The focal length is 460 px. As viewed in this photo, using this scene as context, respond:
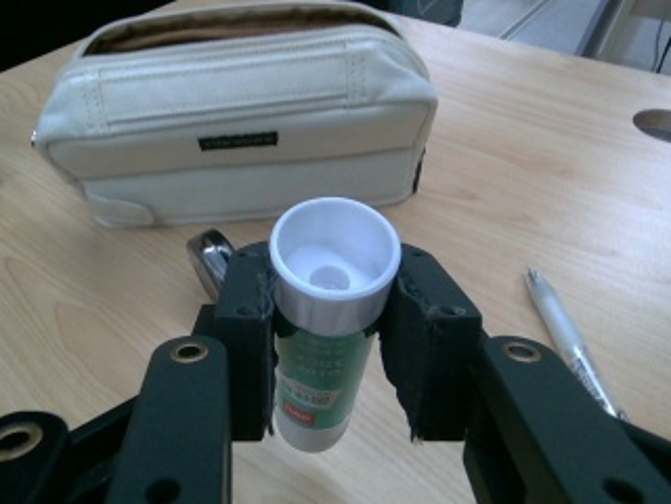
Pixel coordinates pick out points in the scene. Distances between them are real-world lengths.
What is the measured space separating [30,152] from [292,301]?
0.357 m

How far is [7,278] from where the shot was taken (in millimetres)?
255

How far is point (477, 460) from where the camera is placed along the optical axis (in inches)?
2.95

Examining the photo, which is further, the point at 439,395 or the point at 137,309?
the point at 137,309

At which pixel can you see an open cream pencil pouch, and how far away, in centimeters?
(248, 127), 21.7 centimeters

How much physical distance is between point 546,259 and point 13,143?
1.319 feet

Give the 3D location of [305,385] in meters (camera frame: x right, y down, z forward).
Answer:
(-0.007, 0.032, 0.108)

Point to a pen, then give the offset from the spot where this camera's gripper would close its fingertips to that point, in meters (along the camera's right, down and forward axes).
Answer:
(567, 328), offset (0.113, 0.030, 0.118)

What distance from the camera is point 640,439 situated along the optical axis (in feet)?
0.220

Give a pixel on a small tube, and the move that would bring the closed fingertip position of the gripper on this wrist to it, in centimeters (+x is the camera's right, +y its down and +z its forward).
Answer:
[330, 316], offset (0.1, 0.6, -2.6)

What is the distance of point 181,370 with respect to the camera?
0.209 ft

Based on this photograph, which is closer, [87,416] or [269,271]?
[269,271]

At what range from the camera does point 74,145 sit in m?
0.206

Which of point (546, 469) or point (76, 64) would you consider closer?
point (546, 469)

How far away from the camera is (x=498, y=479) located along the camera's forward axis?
0.071m

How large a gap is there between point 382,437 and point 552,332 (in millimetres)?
101

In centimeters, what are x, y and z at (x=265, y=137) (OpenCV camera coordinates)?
(-3.5, -5.7, 22.5)

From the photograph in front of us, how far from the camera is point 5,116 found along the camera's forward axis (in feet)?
1.237

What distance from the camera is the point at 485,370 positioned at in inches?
2.83

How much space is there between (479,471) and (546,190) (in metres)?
0.279
